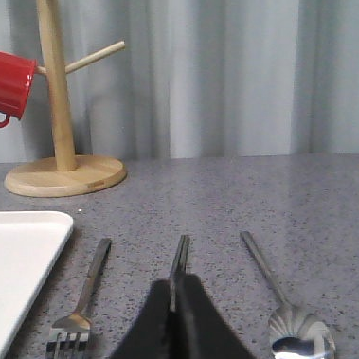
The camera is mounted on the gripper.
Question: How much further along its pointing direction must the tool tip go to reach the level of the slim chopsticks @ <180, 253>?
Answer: ~24.4 centimeters

